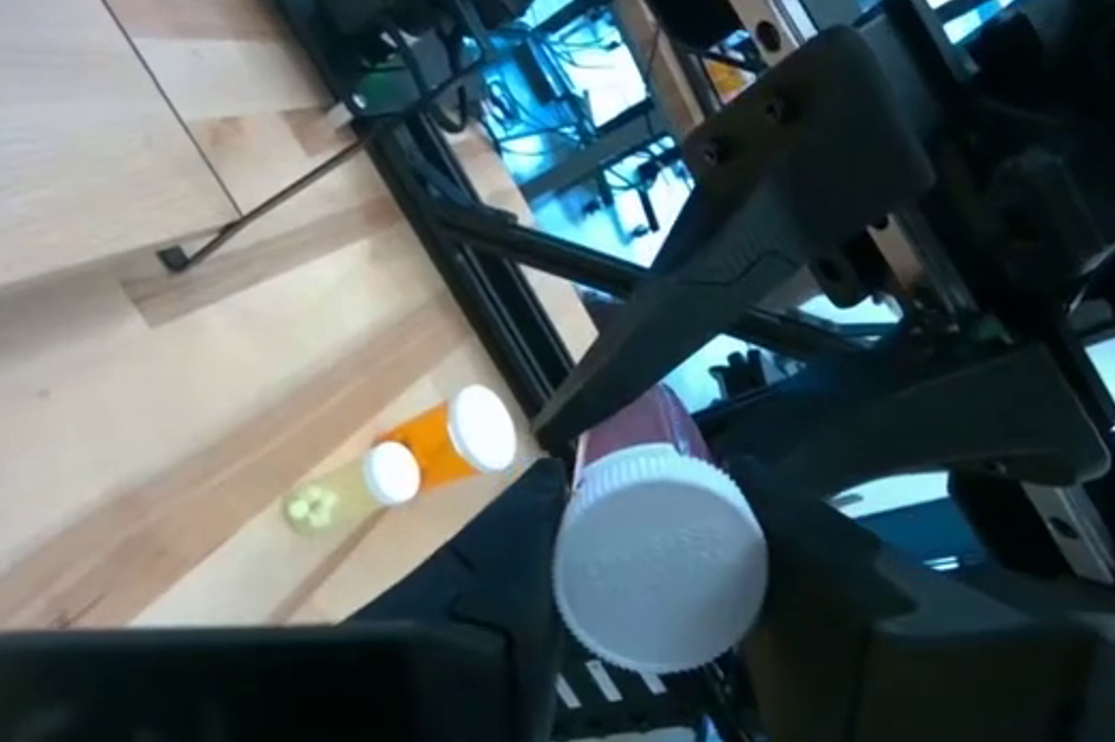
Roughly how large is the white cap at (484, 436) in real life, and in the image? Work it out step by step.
True size ≈ 4.5 cm
Endpoints: (461, 390), (501, 470)
Apparent size = √((501 − 461)² + (470 − 390)²) = 89 px
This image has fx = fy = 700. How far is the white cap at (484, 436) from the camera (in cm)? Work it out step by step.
Distance = focal length × true size ÷ apparent size = 700 × 4.5 ÷ 89 = 35.4 cm
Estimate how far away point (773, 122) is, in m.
0.12
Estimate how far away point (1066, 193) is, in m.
0.12
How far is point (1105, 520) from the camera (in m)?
0.14
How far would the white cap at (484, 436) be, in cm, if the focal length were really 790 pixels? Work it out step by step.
Distance = focal length × true size ÷ apparent size = 790 × 4.5 ÷ 89 = 39.9 cm
